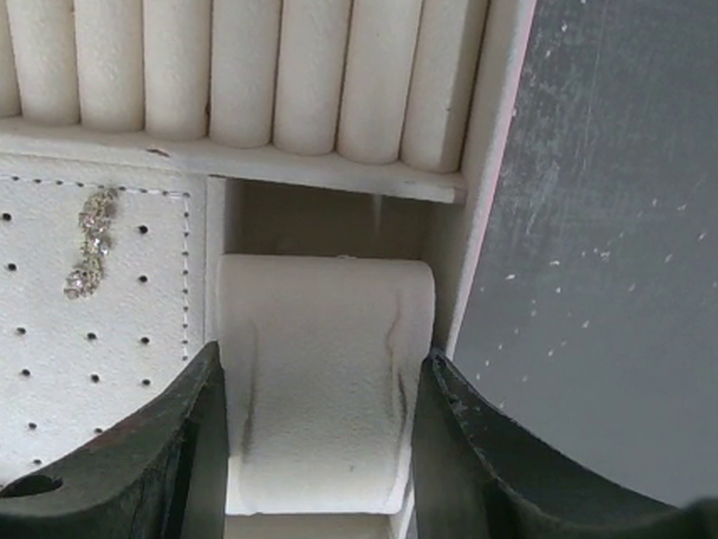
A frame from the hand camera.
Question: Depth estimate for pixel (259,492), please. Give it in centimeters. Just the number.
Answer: 13.3

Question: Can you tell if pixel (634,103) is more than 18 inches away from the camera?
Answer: No.

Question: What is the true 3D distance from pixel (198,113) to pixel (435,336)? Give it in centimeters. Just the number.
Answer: 7.2

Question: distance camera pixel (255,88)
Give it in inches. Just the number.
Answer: 5.2

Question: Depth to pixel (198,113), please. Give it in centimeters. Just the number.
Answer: 13.5

